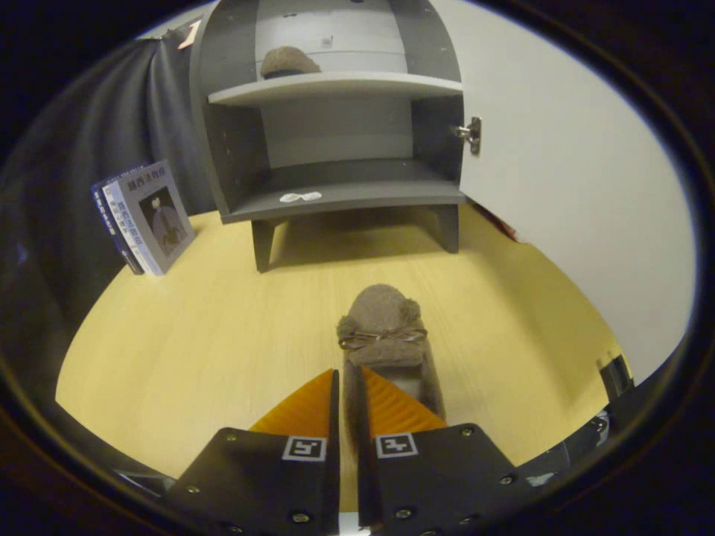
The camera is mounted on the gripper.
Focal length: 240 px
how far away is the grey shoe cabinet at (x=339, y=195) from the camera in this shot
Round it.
approximately 0.31 m
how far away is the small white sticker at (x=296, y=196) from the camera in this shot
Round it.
approximately 0.32 m
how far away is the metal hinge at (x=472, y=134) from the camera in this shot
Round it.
approximately 0.24 m
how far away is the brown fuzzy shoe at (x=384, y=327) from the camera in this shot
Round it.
approximately 0.19 m
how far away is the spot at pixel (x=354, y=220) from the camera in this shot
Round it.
approximately 0.52 m
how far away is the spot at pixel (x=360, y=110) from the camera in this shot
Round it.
approximately 0.44 m
